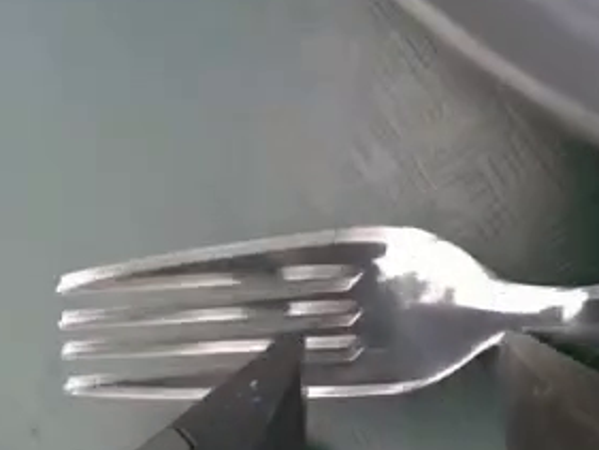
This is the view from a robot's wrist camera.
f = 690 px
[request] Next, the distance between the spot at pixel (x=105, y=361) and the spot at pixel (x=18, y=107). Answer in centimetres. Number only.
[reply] 5.6
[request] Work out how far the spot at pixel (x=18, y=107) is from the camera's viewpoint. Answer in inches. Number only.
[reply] 5.8
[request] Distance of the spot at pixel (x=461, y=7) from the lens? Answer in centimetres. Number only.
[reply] 10.0
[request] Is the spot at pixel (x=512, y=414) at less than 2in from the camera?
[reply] No
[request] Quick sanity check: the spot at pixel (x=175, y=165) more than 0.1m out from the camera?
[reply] Yes
